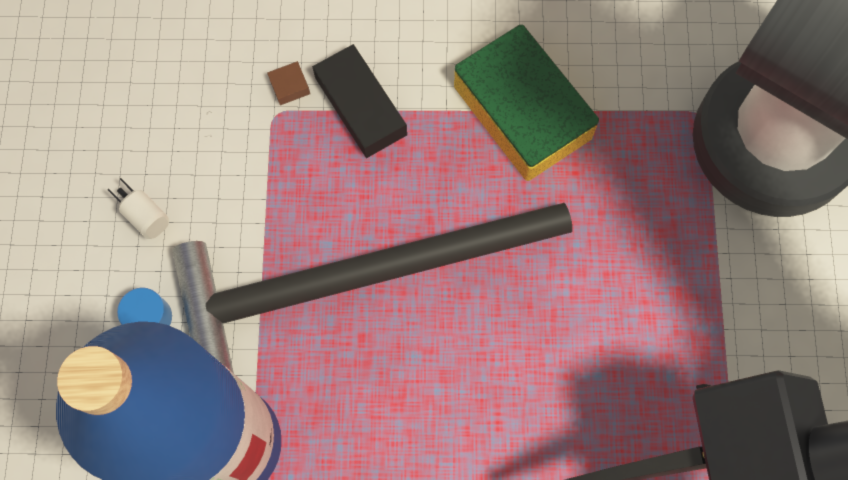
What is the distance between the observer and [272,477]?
0.755 meters

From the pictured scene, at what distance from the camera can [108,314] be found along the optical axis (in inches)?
31.24

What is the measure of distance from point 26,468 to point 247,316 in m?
0.201

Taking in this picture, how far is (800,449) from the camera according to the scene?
0.526m

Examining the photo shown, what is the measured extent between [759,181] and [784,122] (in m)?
0.071

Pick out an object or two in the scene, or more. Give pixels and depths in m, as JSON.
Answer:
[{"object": "cylinder", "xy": [143, 307], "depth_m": 0.766}, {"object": "bottle", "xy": [161, 410], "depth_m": 0.503}]

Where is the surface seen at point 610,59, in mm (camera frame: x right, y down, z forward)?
(159, -154, 854)

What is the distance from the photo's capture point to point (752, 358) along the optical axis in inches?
30.64

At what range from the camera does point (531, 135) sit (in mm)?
793

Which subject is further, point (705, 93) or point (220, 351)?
point (705, 93)

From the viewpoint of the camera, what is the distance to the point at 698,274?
79.8 cm

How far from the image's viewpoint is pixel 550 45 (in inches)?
33.80

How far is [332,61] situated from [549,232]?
0.749ft

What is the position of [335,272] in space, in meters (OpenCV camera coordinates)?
(-0.068, 0.025, 0.775)

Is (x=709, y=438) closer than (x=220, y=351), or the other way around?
(x=709, y=438)

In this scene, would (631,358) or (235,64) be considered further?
(235,64)

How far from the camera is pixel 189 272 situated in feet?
2.542

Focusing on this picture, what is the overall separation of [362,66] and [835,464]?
48.3cm
